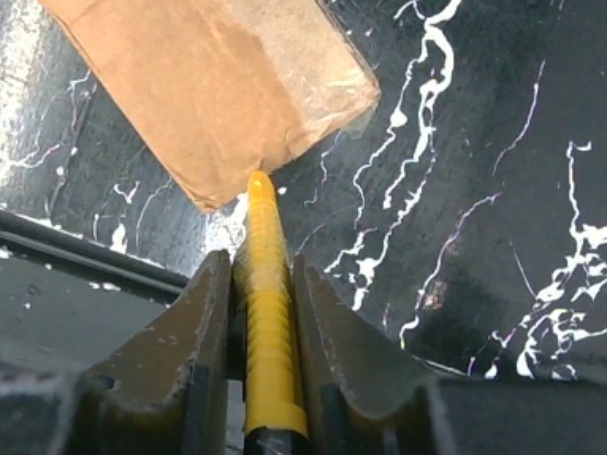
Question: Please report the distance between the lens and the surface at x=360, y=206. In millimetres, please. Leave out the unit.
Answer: 284

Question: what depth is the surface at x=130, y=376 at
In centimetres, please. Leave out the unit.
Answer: 7.8

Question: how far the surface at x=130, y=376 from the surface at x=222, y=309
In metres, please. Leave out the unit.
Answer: 0.031

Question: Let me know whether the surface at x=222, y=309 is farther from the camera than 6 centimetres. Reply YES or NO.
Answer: YES

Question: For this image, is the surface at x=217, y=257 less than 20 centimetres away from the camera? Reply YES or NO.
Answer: YES

